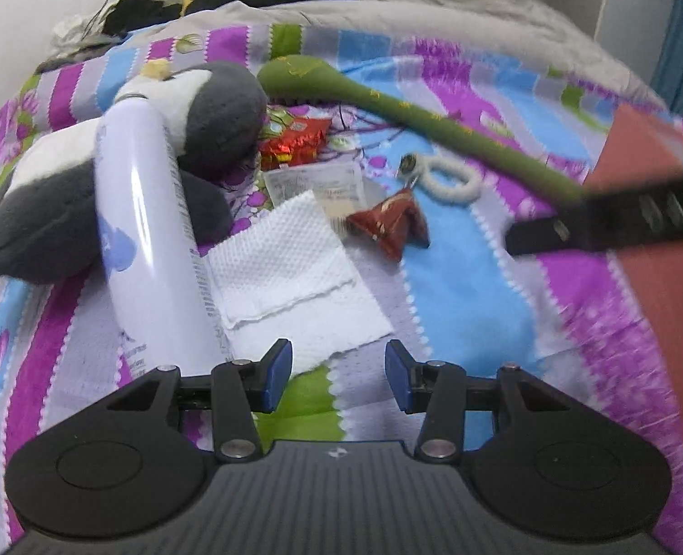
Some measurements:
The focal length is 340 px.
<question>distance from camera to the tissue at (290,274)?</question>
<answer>22.5 cm</answer>
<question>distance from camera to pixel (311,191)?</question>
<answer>23.1 cm</answer>
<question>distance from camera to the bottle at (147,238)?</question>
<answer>15.9 cm</answer>
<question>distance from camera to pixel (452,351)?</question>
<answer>19.2 cm</answer>
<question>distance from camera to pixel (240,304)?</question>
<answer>21.5 cm</answer>
